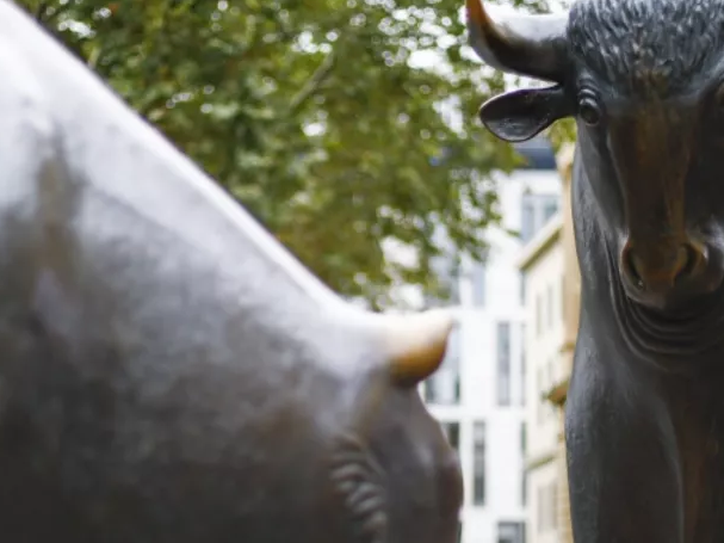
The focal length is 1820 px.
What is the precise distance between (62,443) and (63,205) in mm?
207

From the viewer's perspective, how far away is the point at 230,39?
17.6 meters

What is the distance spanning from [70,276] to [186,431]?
0.18 metres

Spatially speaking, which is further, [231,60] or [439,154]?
[439,154]

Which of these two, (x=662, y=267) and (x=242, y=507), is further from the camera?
(x=662, y=267)

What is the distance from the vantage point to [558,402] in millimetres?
62580

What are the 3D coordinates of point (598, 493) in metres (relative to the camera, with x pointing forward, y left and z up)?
(4.40, -0.57, -0.54)

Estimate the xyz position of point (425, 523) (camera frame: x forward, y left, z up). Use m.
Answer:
(1.78, -0.06, -0.25)

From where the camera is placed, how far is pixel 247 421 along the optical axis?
5.41ft

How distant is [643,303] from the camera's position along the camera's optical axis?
3.95m

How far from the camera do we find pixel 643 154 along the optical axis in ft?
11.9

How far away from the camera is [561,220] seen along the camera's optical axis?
68.9 metres

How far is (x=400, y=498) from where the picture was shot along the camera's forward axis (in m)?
1.75

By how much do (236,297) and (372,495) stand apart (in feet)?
0.75

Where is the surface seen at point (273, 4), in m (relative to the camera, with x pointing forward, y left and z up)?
(16.97, 0.82, 2.49)

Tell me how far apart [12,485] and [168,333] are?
21 centimetres

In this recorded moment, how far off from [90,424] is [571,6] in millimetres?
2483

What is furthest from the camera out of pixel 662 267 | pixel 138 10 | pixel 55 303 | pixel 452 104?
pixel 452 104

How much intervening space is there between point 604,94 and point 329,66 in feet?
53.3

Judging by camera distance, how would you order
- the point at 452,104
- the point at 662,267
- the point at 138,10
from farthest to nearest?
the point at 452,104
the point at 138,10
the point at 662,267

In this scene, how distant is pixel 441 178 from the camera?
840 inches

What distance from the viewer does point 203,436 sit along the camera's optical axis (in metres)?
1.63

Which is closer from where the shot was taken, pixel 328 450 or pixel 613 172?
pixel 328 450
